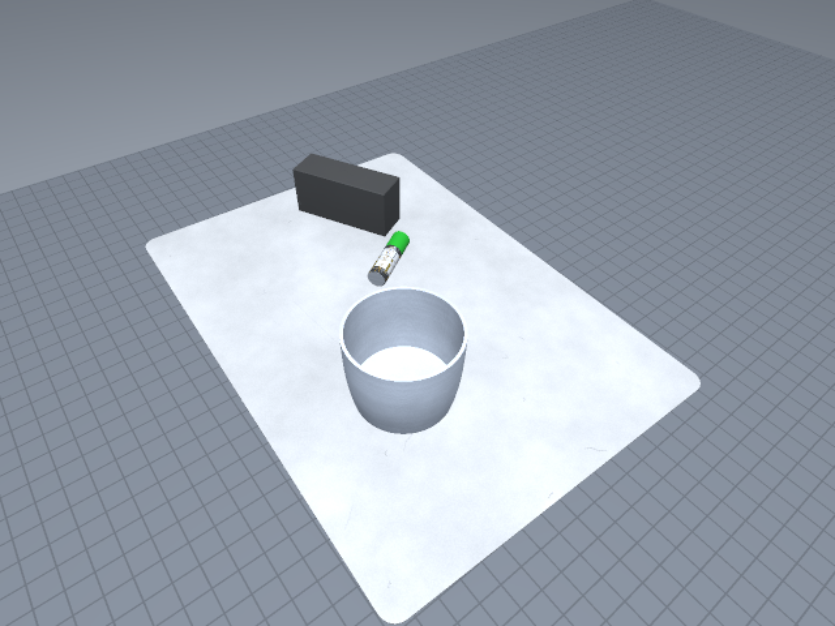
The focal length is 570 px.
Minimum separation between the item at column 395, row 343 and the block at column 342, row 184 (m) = 0.117
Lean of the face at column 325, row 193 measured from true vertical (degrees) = 0
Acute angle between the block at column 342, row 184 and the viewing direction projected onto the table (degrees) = 66
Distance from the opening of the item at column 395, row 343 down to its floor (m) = 0.048
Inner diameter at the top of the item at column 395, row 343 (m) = 0.066
